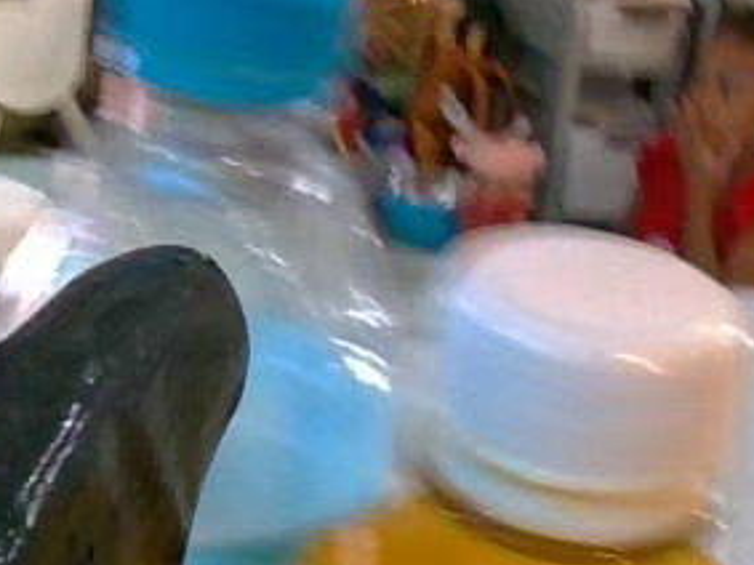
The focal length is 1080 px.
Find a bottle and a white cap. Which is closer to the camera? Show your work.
Bottle: at (227, 41), depth ≈ 15.1 cm
White cap: at (592, 353), depth ≈ 8.8 cm
Compare the depths: 8.8 < 15.1
Closer to the camera: white cap
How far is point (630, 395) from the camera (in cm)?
9.1
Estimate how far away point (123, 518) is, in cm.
7.3
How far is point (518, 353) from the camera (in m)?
0.090
